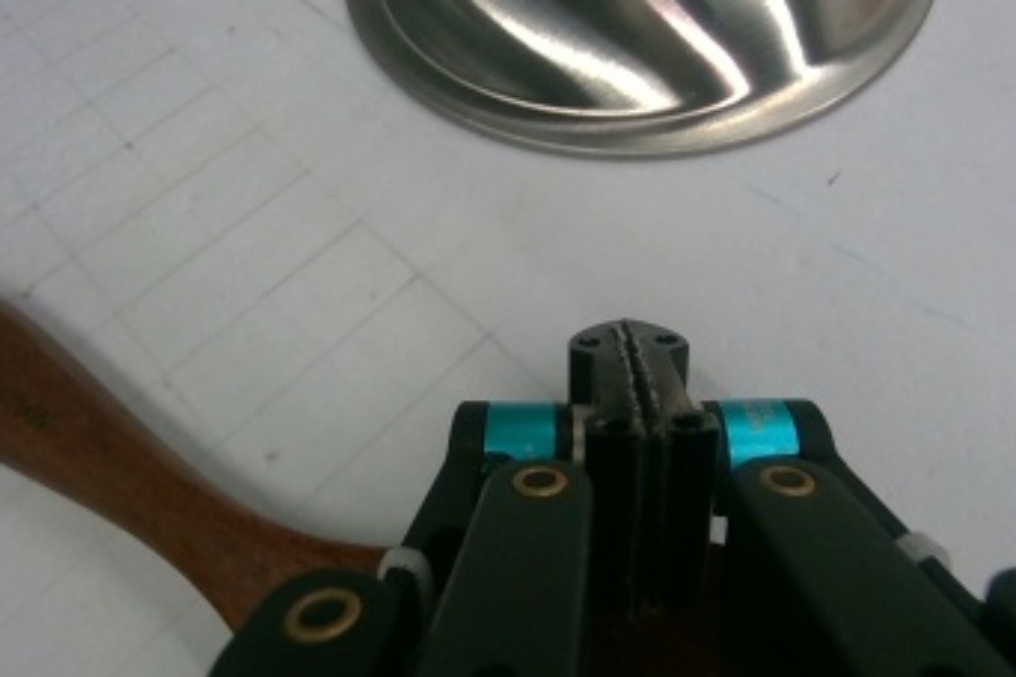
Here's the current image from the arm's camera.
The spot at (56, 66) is 0.0 inches above the table.
